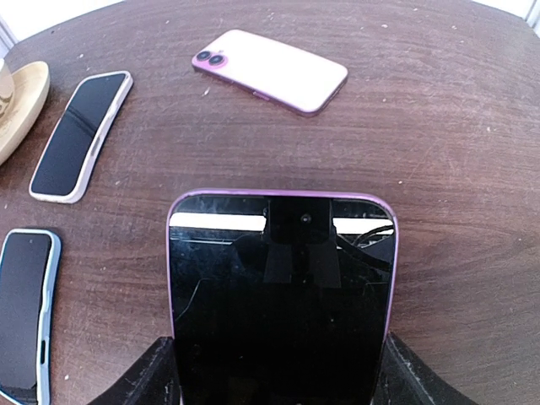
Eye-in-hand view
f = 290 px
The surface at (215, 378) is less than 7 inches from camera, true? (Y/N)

Y

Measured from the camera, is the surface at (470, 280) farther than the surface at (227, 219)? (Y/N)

Y

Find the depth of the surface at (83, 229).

7.7 inches

